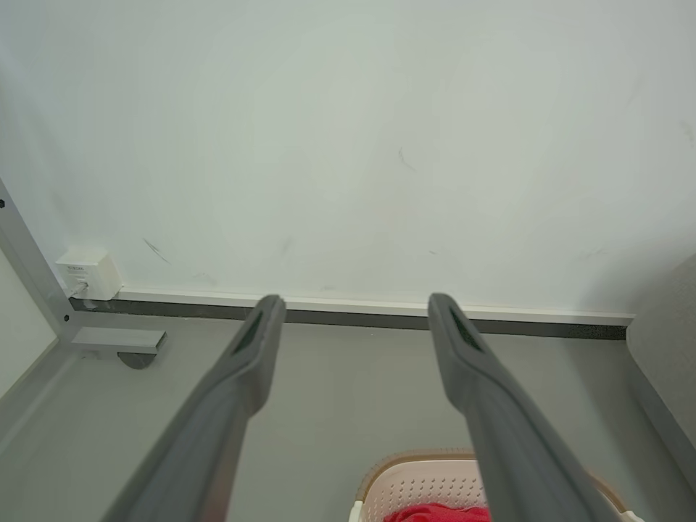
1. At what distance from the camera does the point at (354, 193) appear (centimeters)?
about 62.6 cm
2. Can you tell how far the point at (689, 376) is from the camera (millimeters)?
about 474 mm
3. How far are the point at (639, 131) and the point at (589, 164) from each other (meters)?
about 0.081 m
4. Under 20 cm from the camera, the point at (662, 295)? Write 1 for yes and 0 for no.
0
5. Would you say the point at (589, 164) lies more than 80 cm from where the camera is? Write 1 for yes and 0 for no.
0
